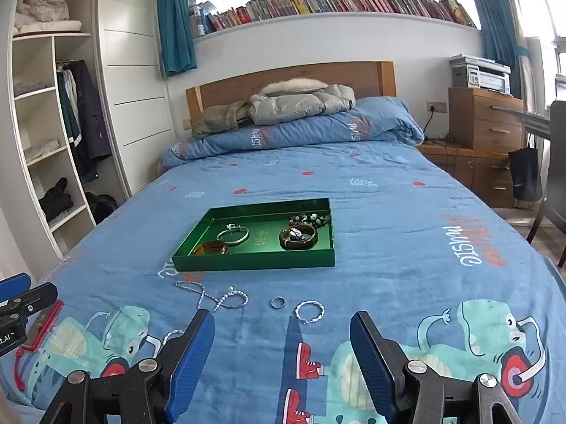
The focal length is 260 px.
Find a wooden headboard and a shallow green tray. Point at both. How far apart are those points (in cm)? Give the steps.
Wooden headboard: at (371, 79), depth ≈ 146.7 cm
Shallow green tray: at (265, 220), depth ≈ 60.5 cm
Offset in the image plane ≈ 128.6 cm
Depth offset = 146.7 - 60.5 = 86.2 cm
Distance = sqrt(offset in the image plane^2 + depth offset^2) = sqrt(128.6^2 + 86.2^2) = 154.8 cm
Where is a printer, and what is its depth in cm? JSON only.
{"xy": [472, 71], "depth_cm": 108.0}
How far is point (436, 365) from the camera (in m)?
0.24
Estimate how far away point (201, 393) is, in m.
0.26
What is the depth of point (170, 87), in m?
1.73
